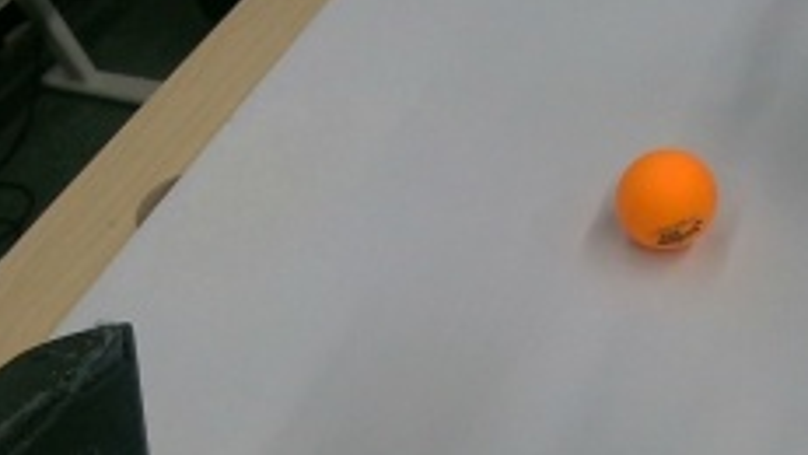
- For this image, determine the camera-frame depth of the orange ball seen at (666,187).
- About 28.9 cm.
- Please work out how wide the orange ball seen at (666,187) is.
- That'd be about 3.7 cm.
